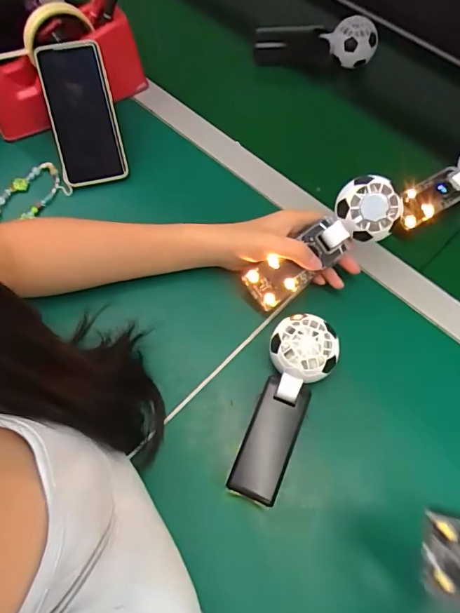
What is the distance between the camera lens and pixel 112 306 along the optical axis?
1.601 feet

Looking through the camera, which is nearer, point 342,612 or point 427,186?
point 342,612

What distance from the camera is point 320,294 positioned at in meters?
0.48

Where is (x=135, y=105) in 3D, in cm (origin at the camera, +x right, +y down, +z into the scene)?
(-12.9, -27.5, 60.8)

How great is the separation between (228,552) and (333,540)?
89mm

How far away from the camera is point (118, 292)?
19.24 inches

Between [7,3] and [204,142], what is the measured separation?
345 mm

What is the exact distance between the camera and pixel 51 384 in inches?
10.27

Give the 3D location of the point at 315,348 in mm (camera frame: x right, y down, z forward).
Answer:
(77, 38, 396)

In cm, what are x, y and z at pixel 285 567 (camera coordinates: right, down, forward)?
(4.6, 21.7, 36.8)

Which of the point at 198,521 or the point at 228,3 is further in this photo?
the point at 228,3

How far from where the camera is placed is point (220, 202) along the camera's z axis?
1.819 feet

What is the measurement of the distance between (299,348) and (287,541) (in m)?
0.16

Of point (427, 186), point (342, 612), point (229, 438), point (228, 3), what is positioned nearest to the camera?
point (342, 612)

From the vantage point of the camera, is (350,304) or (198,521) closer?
(198,521)

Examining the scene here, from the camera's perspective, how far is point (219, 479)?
39.7cm

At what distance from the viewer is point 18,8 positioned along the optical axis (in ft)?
2.02

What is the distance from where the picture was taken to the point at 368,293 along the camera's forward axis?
1.555 ft

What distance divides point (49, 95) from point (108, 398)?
386 millimetres

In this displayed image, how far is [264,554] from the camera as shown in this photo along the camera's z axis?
37.3 cm

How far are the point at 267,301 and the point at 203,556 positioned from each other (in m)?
0.24

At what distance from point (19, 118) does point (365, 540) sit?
60.9 centimetres

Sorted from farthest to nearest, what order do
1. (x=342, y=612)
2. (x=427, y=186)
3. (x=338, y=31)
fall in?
(x=338, y=31)
(x=427, y=186)
(x=342, y=612)
